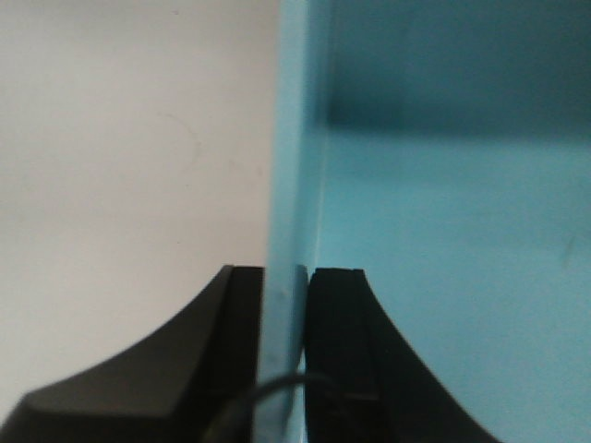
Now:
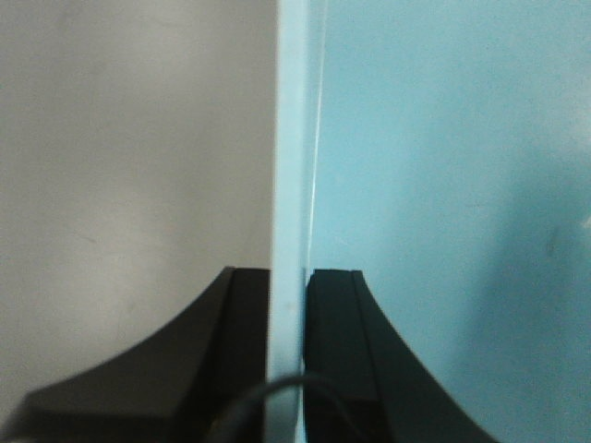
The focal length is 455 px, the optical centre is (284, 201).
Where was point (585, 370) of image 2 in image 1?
[587, 373]
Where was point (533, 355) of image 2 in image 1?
[535, 359]
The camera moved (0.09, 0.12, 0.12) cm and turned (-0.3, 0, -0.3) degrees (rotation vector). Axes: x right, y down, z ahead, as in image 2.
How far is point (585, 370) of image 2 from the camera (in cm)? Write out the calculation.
In image 1: (587, 373)
Lens distortion: small
With the camera's turn undone = (587, 373) rotated by (0.3, 0, 0.3) degrees = (586, 372)
Shift in y = 372 - 370 = 2 px, too small to triangulate
Depth by eye ≈ 19.3 cm
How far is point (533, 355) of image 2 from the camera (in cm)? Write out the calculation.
In image 1: (535, 359)
Lens distortion: small
With the camera's turn undone = (535, 359) rotated by (0.3, 0, 0.3) degrees = (534, 358)
Shift in y = 358 - 355 = 3 px, too small to triangulate
Depth by eye ≈ 20.1 cm
